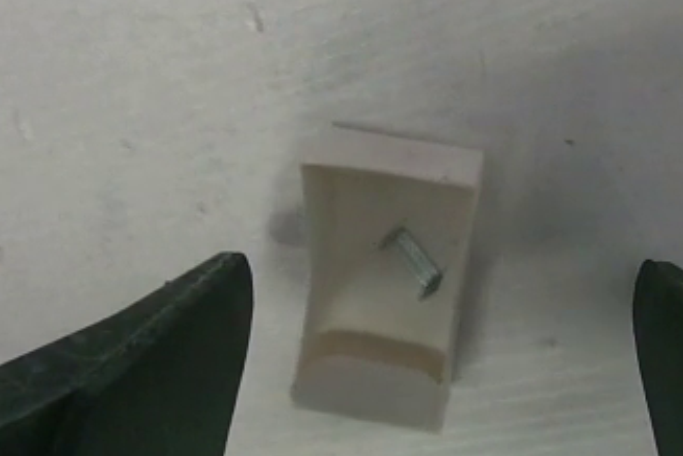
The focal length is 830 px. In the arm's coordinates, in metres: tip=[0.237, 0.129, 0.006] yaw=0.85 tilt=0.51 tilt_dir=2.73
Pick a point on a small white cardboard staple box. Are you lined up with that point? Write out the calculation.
Small white cardboard staple box: pixel (381, 333)
Where the gripper would land: (444, 266)
Error right in the picture ≈ -0.012 m
Error up in the picture ≈ -0.016 m
Picture right, in the arm's axes = (cos(yaw), sin(yaw)) = (cos(0.85), sin(0.85)) = (0.660, 0.751)
Picture up, in the arm's axes = (-sin(yaw), cos(yaw)) = (-0.751, 0.660)
Move = error right × picture right + error up × picture up = -0.012 × (0.660, 0.751) + (-0.016) × (-0.751, 0.660) = (0.004, -0.020) m
Goal = tip + move = (0.237, 0.129) + (0.004, -0.020) = (0.241, 0.109) m
Distance to move = √(0.004² + (-0.020)²) = 0.02040 m
Lined up (within 0.02 m)? 0.02040 ≥ 0.02, so no
